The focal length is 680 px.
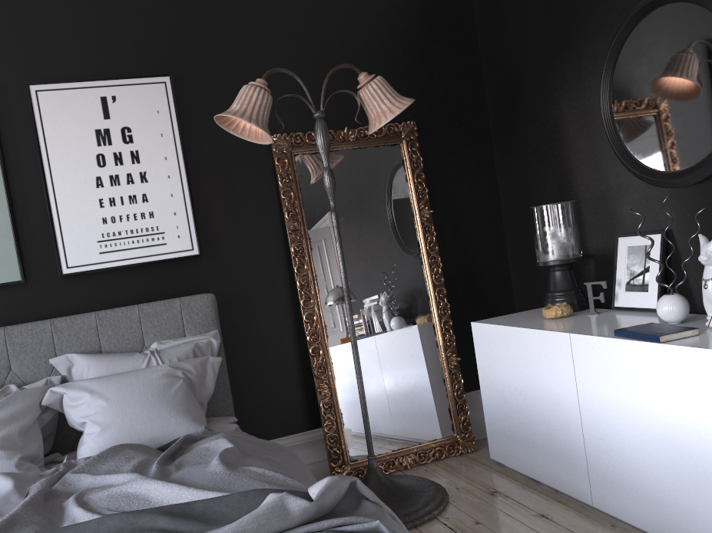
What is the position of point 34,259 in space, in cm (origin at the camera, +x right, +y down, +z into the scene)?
(-179, -4, 376)

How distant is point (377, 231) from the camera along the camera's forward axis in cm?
437

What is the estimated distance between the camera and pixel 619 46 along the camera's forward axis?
349 cm

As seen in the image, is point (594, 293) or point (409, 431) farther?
point (409, 431)

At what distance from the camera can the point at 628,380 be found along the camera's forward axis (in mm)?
2883

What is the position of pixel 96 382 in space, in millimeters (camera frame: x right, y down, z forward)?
(-1276, 570, 3307)

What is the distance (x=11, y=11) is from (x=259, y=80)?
4.90 ft

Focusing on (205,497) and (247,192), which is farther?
(247,192)

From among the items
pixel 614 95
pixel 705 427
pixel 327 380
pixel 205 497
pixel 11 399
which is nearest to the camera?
pixel 205 497

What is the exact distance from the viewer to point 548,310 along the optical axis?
3.70m

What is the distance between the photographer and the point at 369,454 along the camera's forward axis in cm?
369

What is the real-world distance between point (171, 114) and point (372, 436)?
7.52ft

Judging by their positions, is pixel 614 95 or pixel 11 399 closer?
pixel 11 399

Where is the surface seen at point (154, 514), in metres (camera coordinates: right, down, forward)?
(-0.60, 0.75, 2.01)

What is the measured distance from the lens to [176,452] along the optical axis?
293 centimetres

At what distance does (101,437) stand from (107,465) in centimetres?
42

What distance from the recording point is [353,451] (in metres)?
4.16

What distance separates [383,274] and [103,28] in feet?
7.22

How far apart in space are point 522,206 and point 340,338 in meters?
1.50

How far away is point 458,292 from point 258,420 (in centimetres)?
159

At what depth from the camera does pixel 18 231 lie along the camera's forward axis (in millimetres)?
3732

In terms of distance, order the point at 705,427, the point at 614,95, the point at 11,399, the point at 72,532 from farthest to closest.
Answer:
the point at 614,95 → the point at 11,399 → the point at 705,427 → the point at 72,532

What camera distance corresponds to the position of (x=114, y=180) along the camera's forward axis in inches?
152
